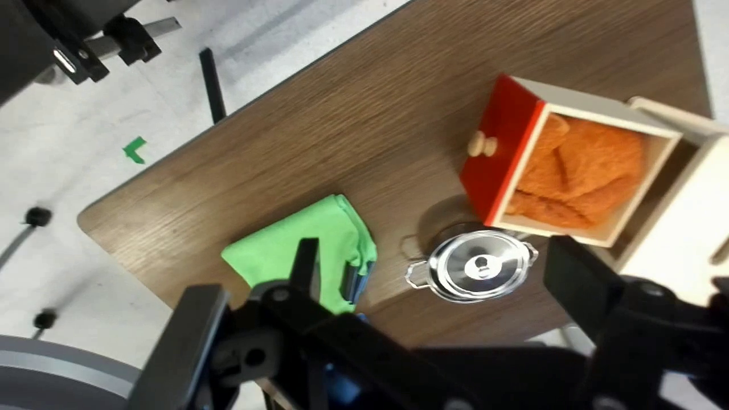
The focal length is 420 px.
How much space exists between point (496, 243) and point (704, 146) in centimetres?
20.6

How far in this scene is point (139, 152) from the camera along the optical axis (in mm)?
1151

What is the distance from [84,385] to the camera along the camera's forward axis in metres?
1.070

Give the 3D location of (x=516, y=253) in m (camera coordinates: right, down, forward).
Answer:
(0.167, 0.052, 0.460)

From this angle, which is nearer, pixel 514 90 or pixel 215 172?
pixel 514 90

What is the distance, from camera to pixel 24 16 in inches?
13.41

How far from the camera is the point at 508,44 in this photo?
0.371 meters

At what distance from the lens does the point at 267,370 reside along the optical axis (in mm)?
101

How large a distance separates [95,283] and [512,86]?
152.8cm

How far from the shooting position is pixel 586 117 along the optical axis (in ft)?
0.969

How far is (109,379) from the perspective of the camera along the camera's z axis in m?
1.069

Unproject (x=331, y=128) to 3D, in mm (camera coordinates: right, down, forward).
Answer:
(-33, -76, 408)

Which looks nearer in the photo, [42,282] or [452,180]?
[452,180]

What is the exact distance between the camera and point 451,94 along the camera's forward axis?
0.394m

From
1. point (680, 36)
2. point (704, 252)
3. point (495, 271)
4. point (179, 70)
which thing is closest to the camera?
point (704, 252)

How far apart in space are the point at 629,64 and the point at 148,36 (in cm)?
47.1

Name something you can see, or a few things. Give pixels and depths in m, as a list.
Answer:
- lid (481, 265): 0.469 m

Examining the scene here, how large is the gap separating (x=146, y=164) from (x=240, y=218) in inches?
33.82
